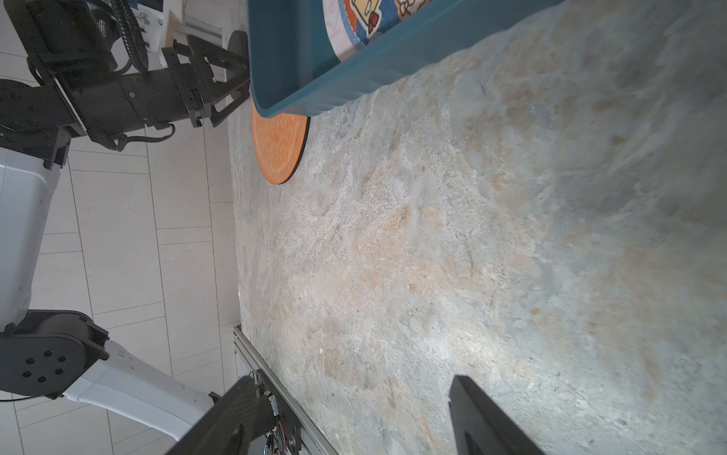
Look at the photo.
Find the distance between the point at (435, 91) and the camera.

19.8 cm

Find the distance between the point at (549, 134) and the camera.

14.6 cm

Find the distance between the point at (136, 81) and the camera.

31.0 cm

